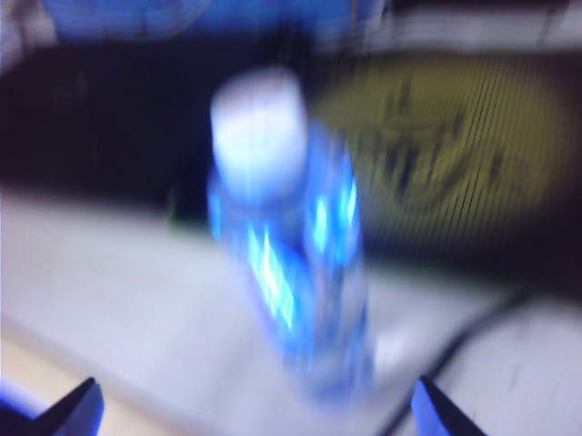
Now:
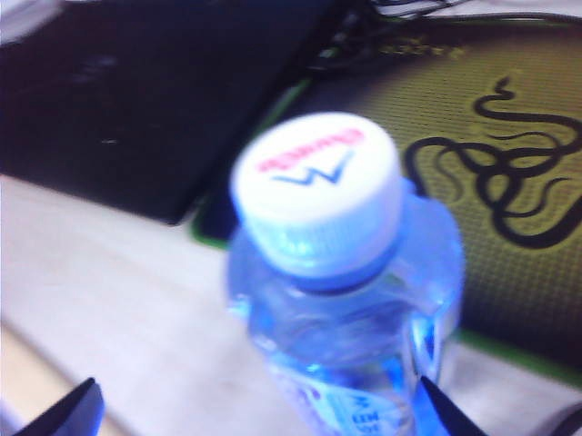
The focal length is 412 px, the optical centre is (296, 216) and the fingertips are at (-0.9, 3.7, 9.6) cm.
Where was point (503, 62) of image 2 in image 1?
[405, 77]
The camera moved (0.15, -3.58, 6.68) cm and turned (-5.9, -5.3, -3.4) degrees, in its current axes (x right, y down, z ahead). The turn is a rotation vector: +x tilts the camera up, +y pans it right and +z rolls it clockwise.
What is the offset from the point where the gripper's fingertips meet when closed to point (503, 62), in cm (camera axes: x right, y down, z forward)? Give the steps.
In image 1: (405, 77)
Lens distortion: small
Without the rotation = (405, 77) rotated by (5.9, 5.3, 3.4) degrees = (463, 31)
Disparity in x = 463 - 503 = -40 px
Pixels from centre = 463 - 296 = 167 px
Depth = (focal length × move right - pixels from centre × move ahead) / disparity = (412 × 0.15 - 167 × 6.68) / (-40) = (61.8 - 1115.56) / (-40) = -1053.76 / (-40) = 26.3 cm
Right of the camera = (x - centre x) × depth / focal length = (503 - 296) × 26.3 / 412 = 13.2 cm
Down from the camera = (y - centre y) × depth / focal length = (62 - 216) × 26.3 / 412 = -9.8 cm
Offset = (right, down, depth) - fingertips = (13.2, -9.8, 26.3) - (-0.9, 3.7, 9.6) = (14.1, -13.5, 16.7) cm
Would closing now pinch that exact spot? no
